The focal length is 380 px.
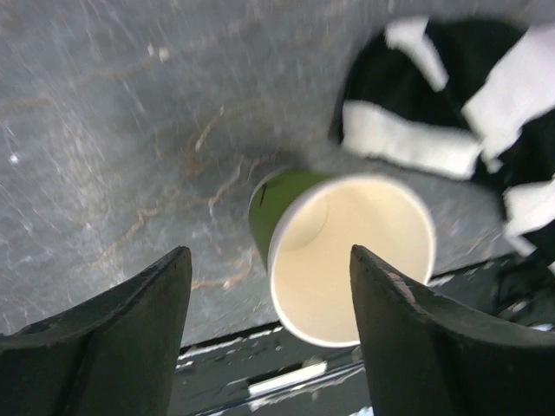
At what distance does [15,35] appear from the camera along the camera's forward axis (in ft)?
0.69

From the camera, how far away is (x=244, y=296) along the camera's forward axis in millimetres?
292

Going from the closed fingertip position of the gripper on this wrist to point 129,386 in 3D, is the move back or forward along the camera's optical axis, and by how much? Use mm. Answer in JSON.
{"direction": "back", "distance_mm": 65}

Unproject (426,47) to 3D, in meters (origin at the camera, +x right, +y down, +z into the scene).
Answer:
(0.097, -0.105, 0.245)

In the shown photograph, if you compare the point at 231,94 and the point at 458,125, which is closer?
the point at 231,94

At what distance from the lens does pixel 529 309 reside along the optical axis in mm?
379

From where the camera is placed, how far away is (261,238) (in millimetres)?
214

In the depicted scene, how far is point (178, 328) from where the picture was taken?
0.13 meters

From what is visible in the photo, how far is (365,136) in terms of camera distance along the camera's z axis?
0.27 m

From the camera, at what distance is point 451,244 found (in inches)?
13.31

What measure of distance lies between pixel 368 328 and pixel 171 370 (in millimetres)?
65

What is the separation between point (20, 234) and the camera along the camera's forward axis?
9.27 inches

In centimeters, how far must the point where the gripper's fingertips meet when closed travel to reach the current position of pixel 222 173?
12.7

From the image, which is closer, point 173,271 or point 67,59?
point 173,271

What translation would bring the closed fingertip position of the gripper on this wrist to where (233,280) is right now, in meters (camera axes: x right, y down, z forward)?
(-0.030, 0.036, 0.136)

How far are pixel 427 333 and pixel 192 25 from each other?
228 mm

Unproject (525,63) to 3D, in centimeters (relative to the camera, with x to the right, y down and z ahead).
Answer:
(17.2, -10.0, 25.9)

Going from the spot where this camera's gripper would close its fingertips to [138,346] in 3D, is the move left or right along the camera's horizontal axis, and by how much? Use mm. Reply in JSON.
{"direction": "left", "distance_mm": 30}

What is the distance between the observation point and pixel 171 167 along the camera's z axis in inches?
9.91

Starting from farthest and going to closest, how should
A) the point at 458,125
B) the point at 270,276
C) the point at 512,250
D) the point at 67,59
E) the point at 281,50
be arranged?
the point at 512,250 → the point at 458,125 → the point at 281,50 → the point at 67,59 → the point at 270,276

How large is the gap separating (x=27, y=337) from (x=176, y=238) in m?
0.20

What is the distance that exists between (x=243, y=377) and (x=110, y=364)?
0.26 m

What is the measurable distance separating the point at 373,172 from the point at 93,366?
0.26 metres

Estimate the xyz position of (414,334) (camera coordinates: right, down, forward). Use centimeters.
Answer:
(2.9, 2.7, 8.0)

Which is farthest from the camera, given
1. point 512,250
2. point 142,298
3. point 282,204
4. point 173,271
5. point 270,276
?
point 512,250

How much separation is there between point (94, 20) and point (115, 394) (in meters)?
0.22
